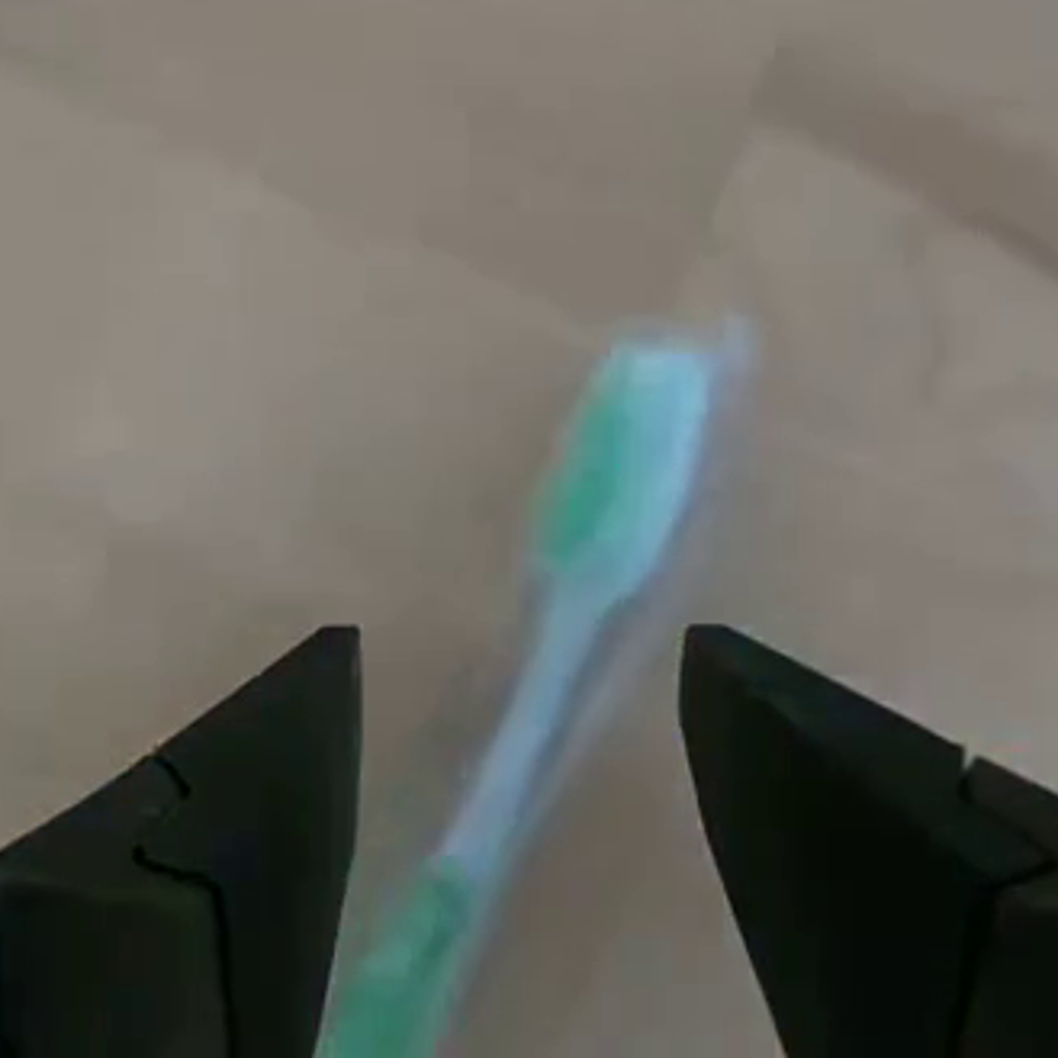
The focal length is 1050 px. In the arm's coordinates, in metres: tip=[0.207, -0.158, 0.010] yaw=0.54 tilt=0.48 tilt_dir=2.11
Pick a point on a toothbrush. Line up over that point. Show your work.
Toothbrush: at (625, 480)
Going straight down, the gripper lands at: (509, 662)
Offset right in the image: about 0.013 m
Offset up in the image: about 0.021 m
Image right, in the arm's axes = (cos(yaw), sin(yaw)) = (cos(0.54), sin(0.54)) = (0.858, 0.514)
Image up, in the arm's axes = (-sin(yaw), cos(yaw)) = (-0.514, 0.858)
Move = offset right * image right + offset up * image up = 0.013 * (0.858, 0.514) + 0.021 * (-0.514, 0.858) = (0.000, 0.025) m
Goal = tip + move = (0.207, -0.158) + (0.000, 0.025) = (0.207, -0.133) m
Length of the move = sqrt(0.000^2 + 0.025^2) = 0.025 m
Lined up before moving (within 0.02 m)? 0.025 >= 0.02, so no
